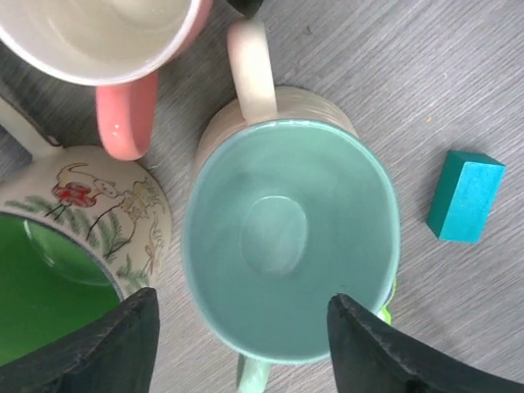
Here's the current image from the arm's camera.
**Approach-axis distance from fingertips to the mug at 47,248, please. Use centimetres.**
Estimated 11.0 cm.

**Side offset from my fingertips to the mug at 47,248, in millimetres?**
I'd say 134 mm left.

